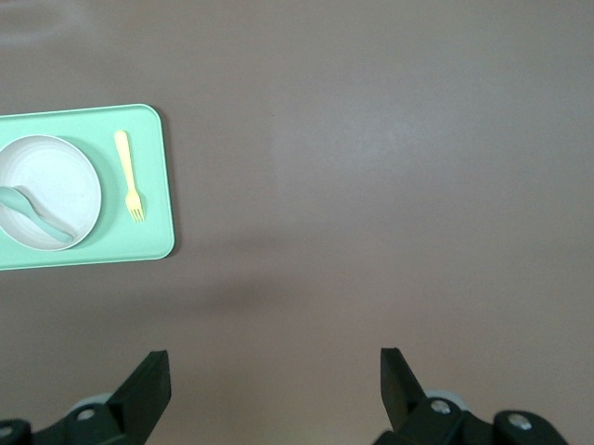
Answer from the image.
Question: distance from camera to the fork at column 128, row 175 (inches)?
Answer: 24.3 in

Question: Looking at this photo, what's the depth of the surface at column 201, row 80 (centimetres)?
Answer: 59.8 cm

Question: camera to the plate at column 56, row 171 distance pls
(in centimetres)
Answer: 61.9 cm

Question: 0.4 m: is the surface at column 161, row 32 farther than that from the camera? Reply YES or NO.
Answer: YES

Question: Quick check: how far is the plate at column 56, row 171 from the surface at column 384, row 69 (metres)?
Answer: 0.586 m

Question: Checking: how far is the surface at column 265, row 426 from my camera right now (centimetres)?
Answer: 67.2 cm

